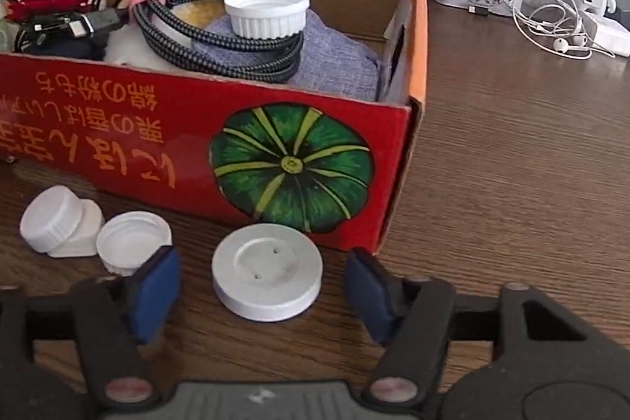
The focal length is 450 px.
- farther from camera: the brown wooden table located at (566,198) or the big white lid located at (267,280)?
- The brown wooden table.
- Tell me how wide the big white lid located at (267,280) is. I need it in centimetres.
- 4 centimetres.
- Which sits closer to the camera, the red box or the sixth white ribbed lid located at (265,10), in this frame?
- The red box.
